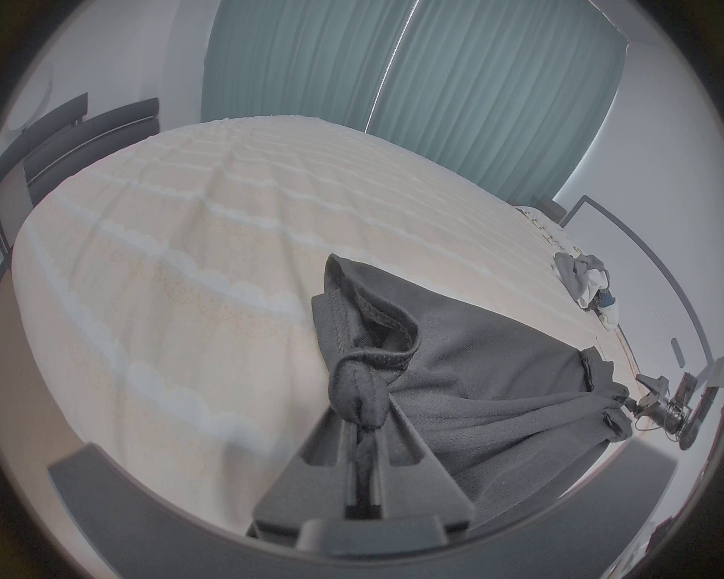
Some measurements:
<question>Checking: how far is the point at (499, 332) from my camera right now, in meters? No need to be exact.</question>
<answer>About 0.17 meters from the camera.</answer>
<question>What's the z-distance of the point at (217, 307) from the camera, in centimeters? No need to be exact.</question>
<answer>The point at (217, 307) sits about 11 centimeters away.</answer>
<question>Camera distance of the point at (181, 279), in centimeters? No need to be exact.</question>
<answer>Around 11 centimeters.</answer>
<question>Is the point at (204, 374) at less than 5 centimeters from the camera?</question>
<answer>No</answer>
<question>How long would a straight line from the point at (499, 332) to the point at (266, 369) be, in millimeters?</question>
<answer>Estimated: 200 millimeters.</answer>
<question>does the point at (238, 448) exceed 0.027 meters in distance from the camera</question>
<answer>Yes</answer>
